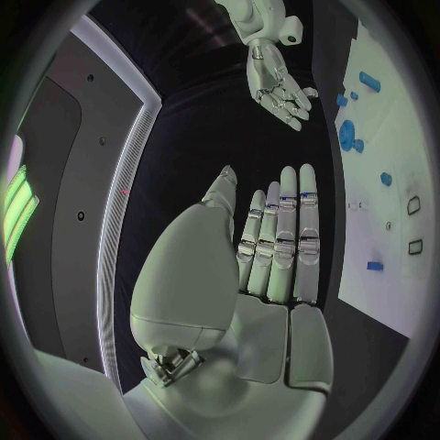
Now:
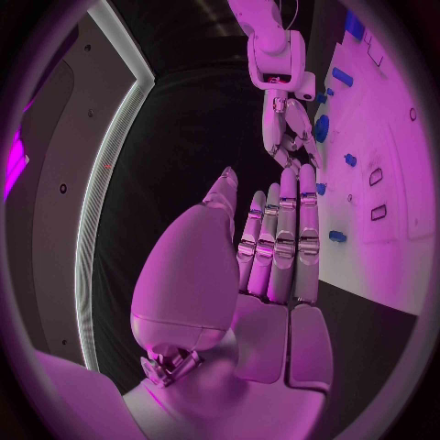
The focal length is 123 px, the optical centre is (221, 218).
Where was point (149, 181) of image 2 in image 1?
[167, 204]
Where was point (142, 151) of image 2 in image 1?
[156, 174]
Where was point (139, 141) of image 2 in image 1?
[153, 164]
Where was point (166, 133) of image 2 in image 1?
[179, 153]
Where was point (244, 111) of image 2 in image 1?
[256, 120]
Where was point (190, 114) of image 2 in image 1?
[201, 130]
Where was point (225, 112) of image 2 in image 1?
[236, 124]
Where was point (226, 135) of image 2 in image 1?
[241, 148]
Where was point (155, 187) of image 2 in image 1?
[173, 209]
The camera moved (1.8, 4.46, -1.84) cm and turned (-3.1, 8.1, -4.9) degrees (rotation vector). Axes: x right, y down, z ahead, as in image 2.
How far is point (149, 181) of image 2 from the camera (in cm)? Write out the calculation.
Same point in image 1: (167, 204)
Lens distortion: too large to triangulate
Depth by eye ≈ 74.3 cm
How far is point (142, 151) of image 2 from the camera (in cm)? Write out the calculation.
Same point in image 1: (156, 174)
Lens distortion: too large to triangulate
Depth by eye ≈ 79.7 cm
